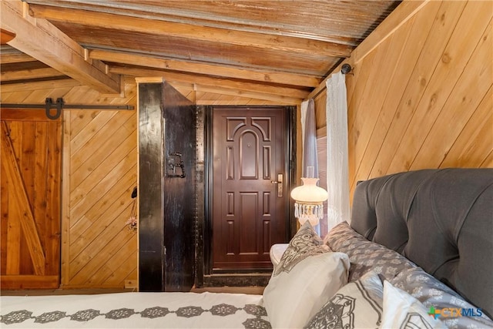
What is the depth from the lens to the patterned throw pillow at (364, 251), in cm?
90.6
